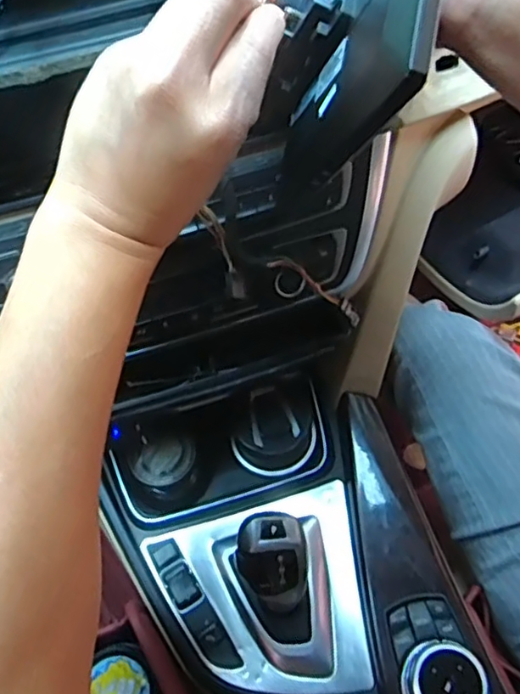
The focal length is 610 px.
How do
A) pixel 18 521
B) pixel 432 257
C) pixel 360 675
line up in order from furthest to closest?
pixel 432 257 → pixel 360 675 → pixel 18 521

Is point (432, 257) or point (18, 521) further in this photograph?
point (432, 257)

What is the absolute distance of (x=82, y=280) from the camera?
271mm

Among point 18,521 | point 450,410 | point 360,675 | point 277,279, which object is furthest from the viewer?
point 450,410

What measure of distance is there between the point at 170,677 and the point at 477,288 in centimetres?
42.4

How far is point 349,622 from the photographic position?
52.6 cm

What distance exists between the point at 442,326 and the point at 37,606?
44.1 cm

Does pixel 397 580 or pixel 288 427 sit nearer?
pixel 397 580

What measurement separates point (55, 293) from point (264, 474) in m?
0.350

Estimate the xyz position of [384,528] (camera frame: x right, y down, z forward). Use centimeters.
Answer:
(10.6, 15.5, 52.1)

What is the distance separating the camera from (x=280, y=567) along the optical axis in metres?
0.427

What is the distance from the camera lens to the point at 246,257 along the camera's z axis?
405 millimetres

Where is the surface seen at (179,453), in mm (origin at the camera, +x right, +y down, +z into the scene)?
(-73, 96, 546)

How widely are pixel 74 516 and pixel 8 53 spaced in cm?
28.9

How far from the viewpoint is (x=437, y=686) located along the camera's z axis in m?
0.444

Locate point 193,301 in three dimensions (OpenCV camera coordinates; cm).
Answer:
(-4.7, -3.2, 43.3)

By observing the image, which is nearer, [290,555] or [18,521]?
[18,521]

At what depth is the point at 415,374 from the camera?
55.9 cm

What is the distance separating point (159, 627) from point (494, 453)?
31.8 centimetres

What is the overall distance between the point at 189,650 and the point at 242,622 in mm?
48

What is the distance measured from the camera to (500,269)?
0.571 metres

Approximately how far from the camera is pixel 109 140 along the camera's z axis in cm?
26.9

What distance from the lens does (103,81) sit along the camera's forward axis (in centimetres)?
26.9
